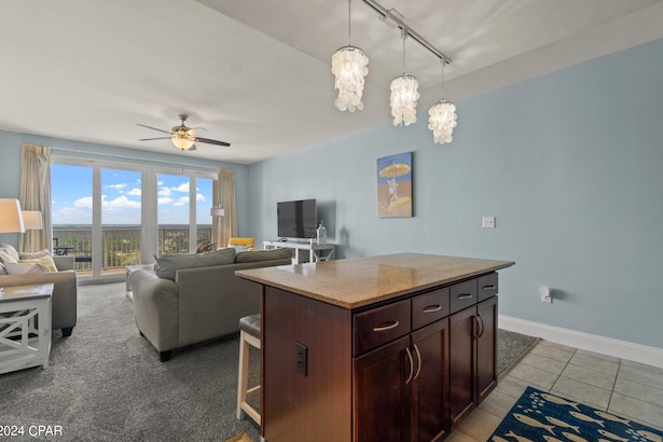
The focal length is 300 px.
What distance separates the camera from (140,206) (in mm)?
5974

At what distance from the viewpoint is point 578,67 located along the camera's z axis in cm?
268

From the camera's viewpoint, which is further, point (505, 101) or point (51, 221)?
point (51, 221)

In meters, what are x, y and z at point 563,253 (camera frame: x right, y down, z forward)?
(2.14, 0.30, 2.78)

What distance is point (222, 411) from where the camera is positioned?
1763 mm

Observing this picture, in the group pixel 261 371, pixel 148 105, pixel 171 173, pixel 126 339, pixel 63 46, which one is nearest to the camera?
pixel 261 371

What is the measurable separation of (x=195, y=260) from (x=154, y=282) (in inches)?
13.8

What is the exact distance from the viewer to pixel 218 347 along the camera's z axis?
265 cm

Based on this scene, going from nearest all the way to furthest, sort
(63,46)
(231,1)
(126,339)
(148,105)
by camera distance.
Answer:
(231,1), (63,46), (126,339), (148,105)

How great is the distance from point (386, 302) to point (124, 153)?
6.30m

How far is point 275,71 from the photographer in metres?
2.84

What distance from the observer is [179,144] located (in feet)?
12.8

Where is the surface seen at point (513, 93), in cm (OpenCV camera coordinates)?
(186, -131, 308)

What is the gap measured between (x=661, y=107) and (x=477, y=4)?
1756 millimetres

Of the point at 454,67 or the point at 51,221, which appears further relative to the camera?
the point at 51,221

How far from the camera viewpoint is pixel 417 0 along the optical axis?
1.83m

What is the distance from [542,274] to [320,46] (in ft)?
9.43

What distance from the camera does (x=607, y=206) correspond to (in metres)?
2.55

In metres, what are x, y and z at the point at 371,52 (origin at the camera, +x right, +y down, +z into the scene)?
(0.32, -1.35, 2.39)

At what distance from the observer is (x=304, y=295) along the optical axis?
115cm

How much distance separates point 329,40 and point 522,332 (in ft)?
10.6

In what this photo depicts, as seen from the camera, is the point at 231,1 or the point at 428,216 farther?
the point at 428,216

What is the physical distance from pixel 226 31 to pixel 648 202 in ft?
11.5
